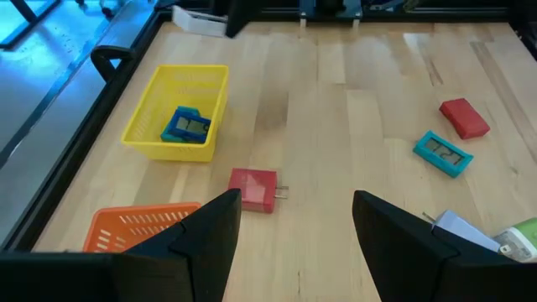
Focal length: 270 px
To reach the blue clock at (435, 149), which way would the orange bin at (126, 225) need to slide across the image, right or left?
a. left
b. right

b

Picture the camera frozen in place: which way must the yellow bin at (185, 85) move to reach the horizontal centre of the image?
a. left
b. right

b

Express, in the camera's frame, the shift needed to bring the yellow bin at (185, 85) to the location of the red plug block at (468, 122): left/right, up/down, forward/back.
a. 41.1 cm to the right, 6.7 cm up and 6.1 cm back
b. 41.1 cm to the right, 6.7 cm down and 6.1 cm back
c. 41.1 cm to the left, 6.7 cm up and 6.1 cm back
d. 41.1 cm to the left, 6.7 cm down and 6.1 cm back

b

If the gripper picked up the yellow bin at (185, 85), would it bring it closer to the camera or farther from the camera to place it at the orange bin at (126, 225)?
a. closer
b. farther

a

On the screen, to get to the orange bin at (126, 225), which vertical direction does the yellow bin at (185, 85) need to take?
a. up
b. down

b

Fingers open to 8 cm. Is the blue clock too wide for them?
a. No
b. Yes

a

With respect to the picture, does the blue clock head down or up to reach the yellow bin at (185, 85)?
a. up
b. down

a

